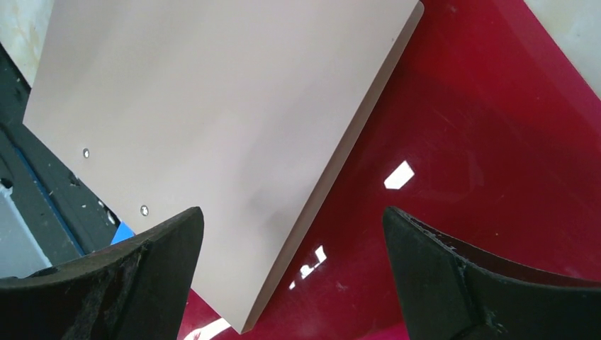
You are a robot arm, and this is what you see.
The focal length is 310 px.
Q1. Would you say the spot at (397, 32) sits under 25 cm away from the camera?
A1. Yep

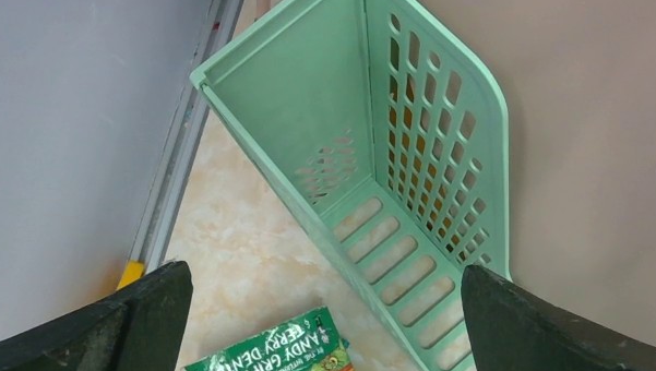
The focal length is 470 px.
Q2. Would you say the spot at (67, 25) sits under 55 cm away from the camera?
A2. Yep

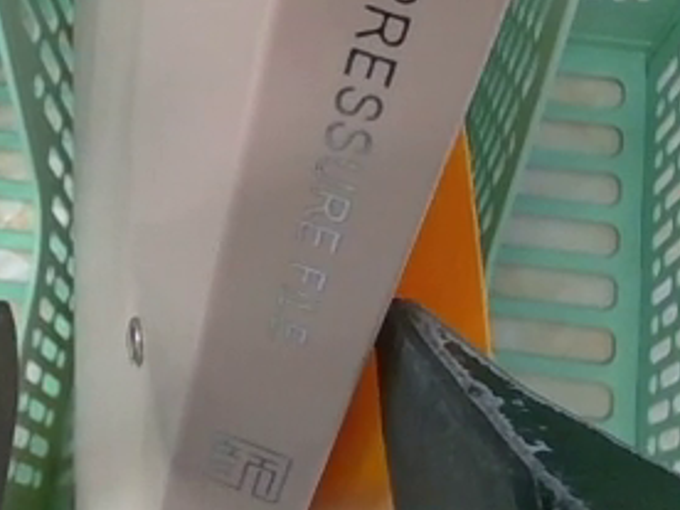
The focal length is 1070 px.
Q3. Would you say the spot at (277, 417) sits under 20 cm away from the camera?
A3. Yep

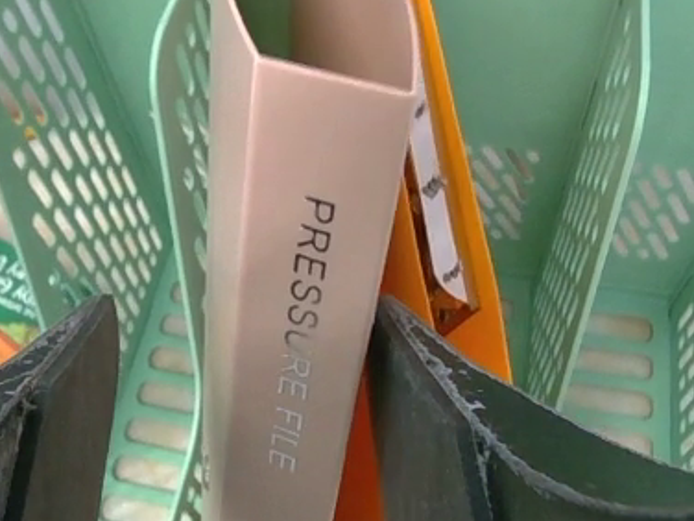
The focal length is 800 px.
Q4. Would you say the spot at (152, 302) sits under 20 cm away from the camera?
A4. Nope

